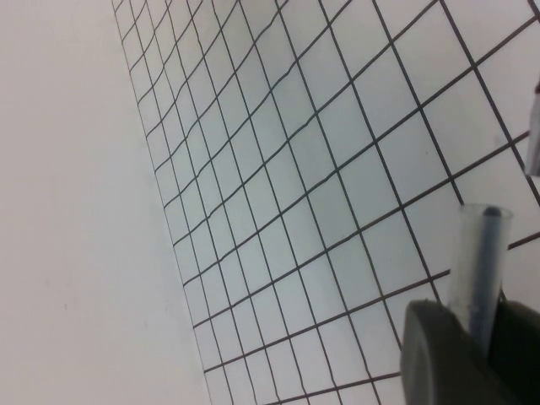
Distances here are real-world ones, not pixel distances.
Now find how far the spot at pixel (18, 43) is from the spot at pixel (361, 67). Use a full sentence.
A straight line from the spot at pixel (361, 67) to the spot at pixel (18, 43) would be 48.0 centimeters long.
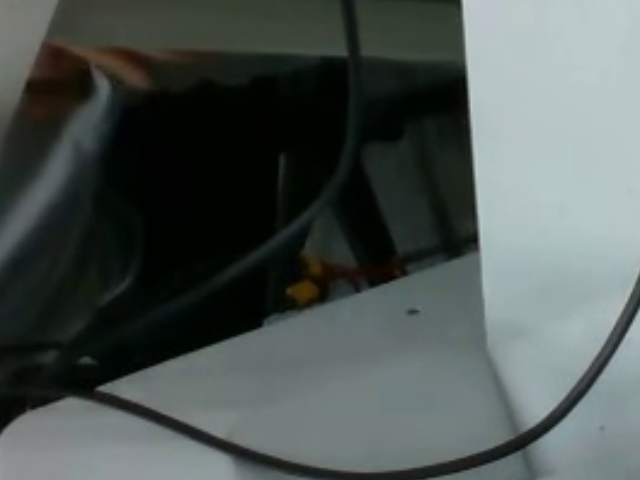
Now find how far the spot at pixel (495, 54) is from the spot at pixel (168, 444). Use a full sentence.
A straight line from the spot at pixel (168, 444) to the spot at pixel (495, 54) would be 17.1 centimeters long.
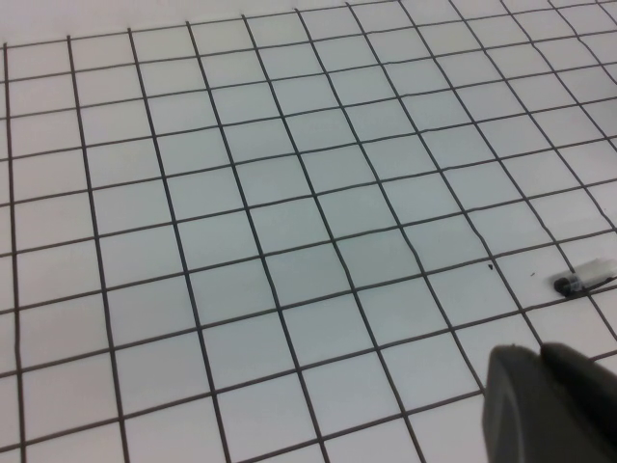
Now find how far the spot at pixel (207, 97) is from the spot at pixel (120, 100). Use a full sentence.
A straight line from the spot at pixel (120, 100) to the spot at pixel (207, 97) would be 8.2 centimeters long.
